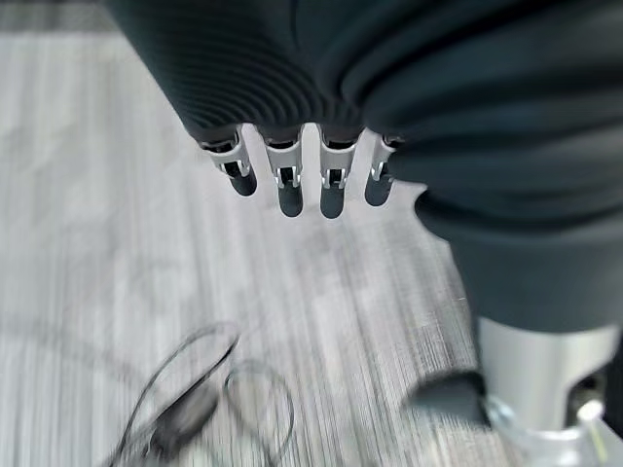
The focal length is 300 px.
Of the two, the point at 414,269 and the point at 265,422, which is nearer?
the point at 265,422

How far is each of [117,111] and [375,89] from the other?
74.5 cm

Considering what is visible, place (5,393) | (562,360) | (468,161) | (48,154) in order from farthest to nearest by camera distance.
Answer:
(48,154) > (5,393) > (562,360) > (468,161)

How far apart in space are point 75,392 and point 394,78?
0.591 metres

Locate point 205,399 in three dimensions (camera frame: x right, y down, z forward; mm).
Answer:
(-179, 237, 488)

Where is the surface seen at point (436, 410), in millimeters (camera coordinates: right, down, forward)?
(71, 96, 185)

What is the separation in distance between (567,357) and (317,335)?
50.3 centimetres

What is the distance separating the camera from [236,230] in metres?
0.601

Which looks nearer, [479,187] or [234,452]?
[479,187]

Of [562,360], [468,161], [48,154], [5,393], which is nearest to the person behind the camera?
[468,161]

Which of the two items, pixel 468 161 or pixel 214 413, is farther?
pixel 214 413

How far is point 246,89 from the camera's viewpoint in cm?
7.3

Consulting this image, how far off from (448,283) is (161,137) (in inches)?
27.08

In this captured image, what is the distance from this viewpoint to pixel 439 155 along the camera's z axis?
0.067 metres

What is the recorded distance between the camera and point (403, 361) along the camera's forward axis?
590 mm

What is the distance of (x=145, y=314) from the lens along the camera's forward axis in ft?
1.674

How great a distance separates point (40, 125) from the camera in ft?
1.878

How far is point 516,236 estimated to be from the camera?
0.069 m

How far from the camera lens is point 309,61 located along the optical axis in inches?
2.48

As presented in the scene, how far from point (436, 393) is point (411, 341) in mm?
452

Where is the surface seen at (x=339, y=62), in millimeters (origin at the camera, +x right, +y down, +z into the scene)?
(4, -37, 60)

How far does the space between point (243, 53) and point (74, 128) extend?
2.367ft

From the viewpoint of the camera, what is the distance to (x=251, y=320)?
54.7cm
